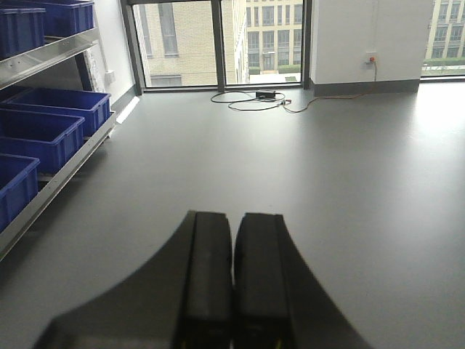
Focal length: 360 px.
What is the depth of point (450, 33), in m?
2.95
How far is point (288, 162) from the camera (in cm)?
201.3
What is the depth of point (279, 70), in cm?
325.6
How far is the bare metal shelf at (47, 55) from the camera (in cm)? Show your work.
Physical span ≈ 10.2 cm
Edge pixels: (43, 45), (52, 66)
Span in the image = √((52 − 43)² + (66 − 45)²) = 23 px
Depth = focal length × physical span ÷ span in the image = 360 × 10.2 ÷ 23 = 159.7 cm
